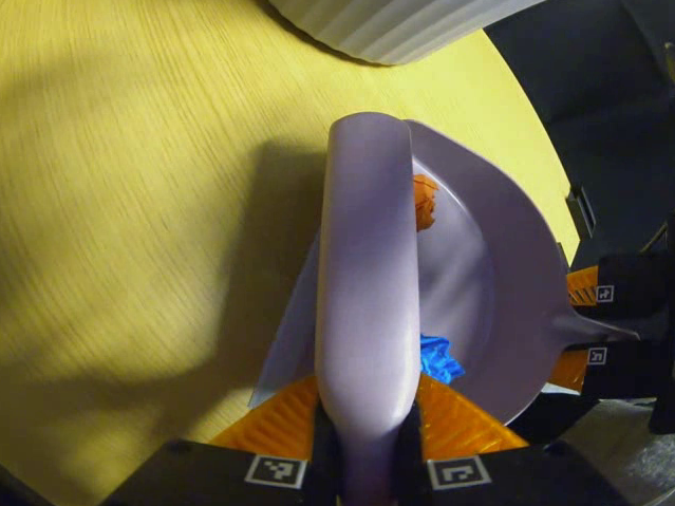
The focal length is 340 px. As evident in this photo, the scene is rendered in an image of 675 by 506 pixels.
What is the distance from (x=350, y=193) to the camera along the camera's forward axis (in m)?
0.129

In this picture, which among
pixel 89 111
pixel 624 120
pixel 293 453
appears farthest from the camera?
pixel 624 120

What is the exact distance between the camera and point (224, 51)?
0.177 meters

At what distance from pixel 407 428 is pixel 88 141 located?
20.8cm

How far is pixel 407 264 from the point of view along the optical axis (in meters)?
0.120

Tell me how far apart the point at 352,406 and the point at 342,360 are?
1.9 centimetres

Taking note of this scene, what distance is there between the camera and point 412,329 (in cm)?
11.3

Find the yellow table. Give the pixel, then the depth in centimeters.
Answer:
(111,205), 14.4 centimeters

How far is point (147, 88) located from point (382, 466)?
0.236 m

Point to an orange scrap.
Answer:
(425, 201)

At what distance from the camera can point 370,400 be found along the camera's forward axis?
0.103 m

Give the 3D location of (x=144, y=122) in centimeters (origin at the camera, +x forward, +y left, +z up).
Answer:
(15.2, 11.0, 7.8)

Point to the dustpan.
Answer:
(491, 300)

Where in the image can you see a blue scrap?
(441, 356)

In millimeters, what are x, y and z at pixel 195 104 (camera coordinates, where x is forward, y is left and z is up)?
(170, 86, 97)

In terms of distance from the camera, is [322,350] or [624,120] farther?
[624,120]

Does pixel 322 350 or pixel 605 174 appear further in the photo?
pixel 605 174

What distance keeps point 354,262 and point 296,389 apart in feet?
0.213

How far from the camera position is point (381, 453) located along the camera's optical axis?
100 millimetres

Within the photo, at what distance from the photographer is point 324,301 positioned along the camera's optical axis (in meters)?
0.118

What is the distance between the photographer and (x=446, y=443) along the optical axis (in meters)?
0.088

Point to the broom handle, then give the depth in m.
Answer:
(367,258), 0.120 m
